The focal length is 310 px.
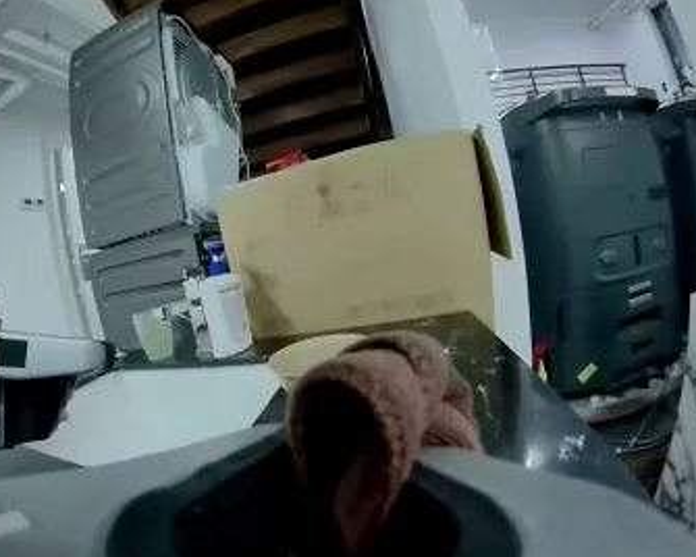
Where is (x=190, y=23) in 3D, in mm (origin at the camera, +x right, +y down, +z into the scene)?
(-591, -997, 925)

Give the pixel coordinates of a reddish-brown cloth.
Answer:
(364, 433)

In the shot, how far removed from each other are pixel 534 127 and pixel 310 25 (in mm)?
1467

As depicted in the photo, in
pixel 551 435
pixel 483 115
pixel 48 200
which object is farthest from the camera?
pixel 48 200

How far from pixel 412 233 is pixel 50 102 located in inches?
128.96

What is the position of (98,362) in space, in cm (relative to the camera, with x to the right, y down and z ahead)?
(-17.5, 6.1, 17.9)

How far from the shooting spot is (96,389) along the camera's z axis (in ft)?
1.466

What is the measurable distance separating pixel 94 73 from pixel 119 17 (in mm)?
872

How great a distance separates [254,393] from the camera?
1.326 feet

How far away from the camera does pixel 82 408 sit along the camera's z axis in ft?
1.207

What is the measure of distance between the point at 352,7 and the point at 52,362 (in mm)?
2057

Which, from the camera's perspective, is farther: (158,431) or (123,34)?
(123,34)

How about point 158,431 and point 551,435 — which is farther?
point 158,431

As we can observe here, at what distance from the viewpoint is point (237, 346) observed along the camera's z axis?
0.539 meters

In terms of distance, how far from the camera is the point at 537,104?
0.790 m

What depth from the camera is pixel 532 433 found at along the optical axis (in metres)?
0.218

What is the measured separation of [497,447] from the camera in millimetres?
212

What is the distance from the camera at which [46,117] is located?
1.803 m
